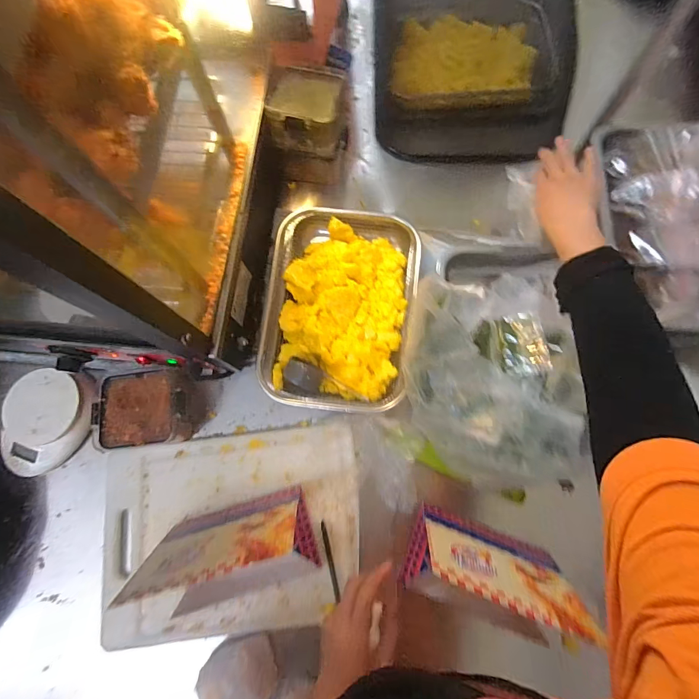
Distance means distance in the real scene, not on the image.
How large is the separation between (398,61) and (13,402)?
83.0 centimetres

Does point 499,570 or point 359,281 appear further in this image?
point 359,281

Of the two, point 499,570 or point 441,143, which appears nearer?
point 499,570

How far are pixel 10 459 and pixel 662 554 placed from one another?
0.721 meters

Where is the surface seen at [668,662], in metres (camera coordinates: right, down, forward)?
(0.152, 0.149, 0.176)

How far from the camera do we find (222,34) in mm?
468

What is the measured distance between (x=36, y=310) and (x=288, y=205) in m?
0.420

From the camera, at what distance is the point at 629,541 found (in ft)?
0.769

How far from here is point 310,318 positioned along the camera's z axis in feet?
1.786

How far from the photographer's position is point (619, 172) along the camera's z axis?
1.743 feet

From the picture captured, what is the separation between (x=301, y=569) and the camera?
47.9 cm

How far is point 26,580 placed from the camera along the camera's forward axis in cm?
52.2

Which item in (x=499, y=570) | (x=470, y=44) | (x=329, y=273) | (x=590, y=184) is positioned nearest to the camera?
(x=499, y=570)

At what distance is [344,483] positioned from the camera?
0.512m

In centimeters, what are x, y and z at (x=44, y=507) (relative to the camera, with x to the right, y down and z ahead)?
(-44.1, 22.8, 53.6)

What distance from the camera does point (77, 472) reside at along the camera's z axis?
1.737 ft

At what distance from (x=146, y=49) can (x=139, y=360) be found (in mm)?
347

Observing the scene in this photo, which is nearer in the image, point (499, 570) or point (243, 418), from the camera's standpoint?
point (499, 570)

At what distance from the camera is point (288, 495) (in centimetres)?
48.3

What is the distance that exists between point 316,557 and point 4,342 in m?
0.554

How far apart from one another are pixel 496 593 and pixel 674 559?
19.2cm

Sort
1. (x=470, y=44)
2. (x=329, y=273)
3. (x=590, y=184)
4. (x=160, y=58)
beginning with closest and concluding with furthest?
(x=160, y=58) < (x=590, y=184) < (x=329, y=273) < (x=470, y=44)

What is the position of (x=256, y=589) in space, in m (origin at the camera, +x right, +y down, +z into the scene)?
(-0.120, 0.310, 0.479)
